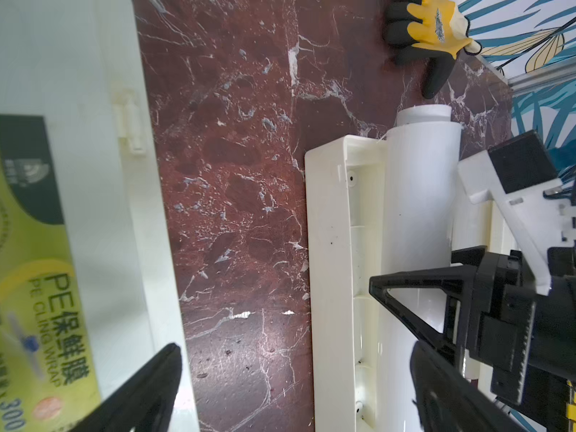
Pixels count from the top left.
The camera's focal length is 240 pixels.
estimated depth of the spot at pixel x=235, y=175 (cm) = 23
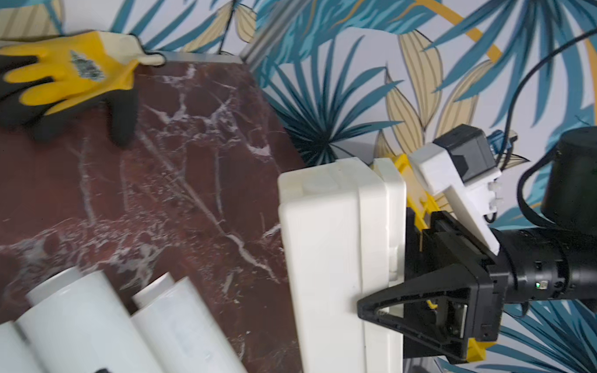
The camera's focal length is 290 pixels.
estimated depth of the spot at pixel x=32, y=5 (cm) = 32
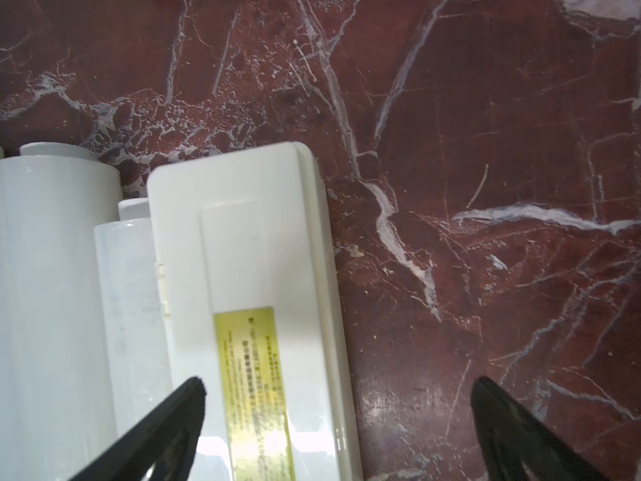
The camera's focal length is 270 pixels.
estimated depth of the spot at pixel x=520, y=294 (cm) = 19
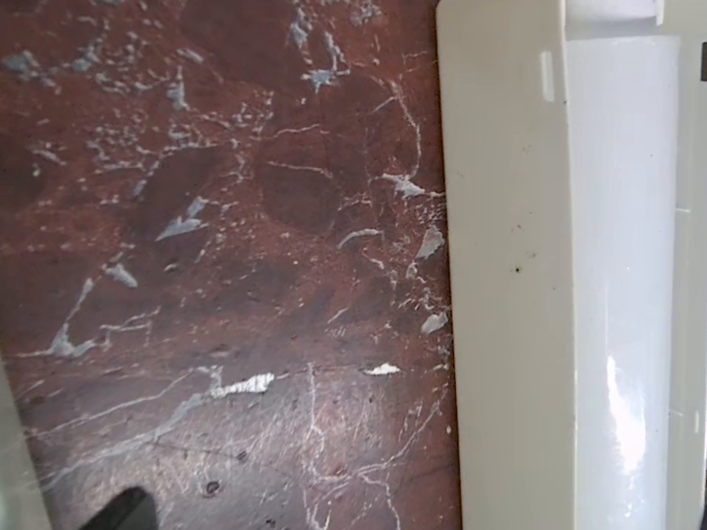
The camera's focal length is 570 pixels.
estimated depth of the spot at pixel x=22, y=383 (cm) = 17
